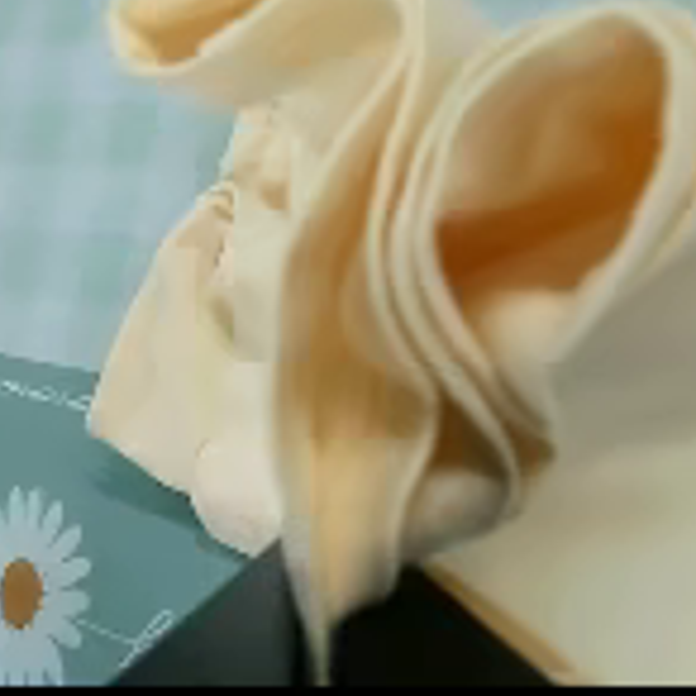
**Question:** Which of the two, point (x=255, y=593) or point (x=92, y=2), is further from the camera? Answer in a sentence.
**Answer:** Point (x=92, y=2) sits farther back.

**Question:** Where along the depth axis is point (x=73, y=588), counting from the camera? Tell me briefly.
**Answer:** 59.3 cm from the camera.

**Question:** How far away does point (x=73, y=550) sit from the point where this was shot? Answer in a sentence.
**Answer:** It's about 59.7 cm away.

